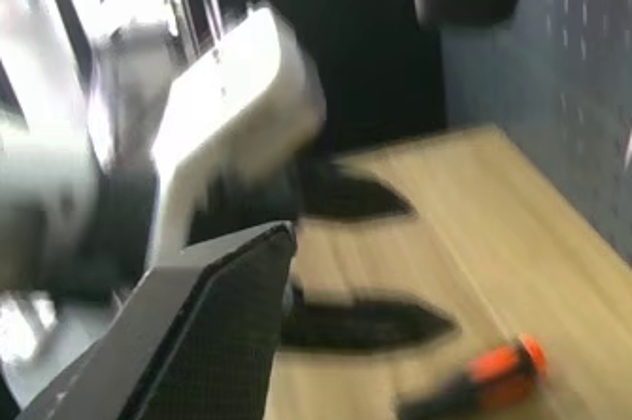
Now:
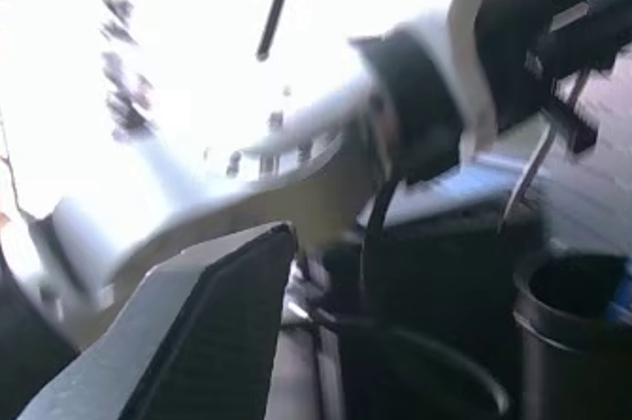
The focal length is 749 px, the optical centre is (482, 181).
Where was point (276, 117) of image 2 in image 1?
out of view
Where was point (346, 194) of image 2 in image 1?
out of view
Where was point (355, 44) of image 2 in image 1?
out of view
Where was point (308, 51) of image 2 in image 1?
out of view
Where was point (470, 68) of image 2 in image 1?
out of view
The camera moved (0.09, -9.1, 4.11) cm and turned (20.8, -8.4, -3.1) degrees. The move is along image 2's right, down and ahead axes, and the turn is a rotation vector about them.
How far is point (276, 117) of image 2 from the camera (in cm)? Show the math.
In image 1: out of view, so can't triangulate
Depth ≈ 22.0 cm
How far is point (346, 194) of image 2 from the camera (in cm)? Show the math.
In image 1: out of view, so can't triangulate
Depth ≈ 23.1 cm
